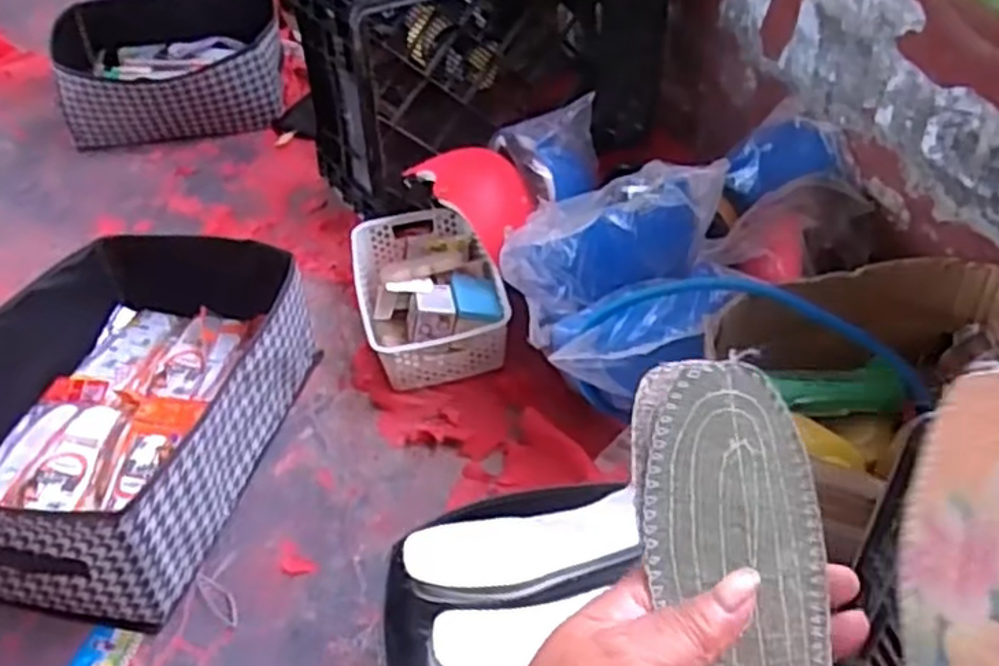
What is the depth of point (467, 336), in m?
1.173
